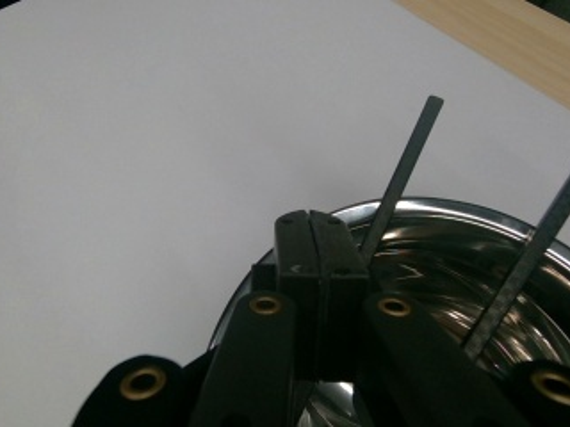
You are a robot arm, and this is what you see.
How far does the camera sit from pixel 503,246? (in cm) 13.7
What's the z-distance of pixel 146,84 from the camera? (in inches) 9.5
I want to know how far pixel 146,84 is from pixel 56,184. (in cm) 8.4
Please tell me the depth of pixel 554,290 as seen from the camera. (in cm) 13.2
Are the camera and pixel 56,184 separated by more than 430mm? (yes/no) No.
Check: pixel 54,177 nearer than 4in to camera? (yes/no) No.
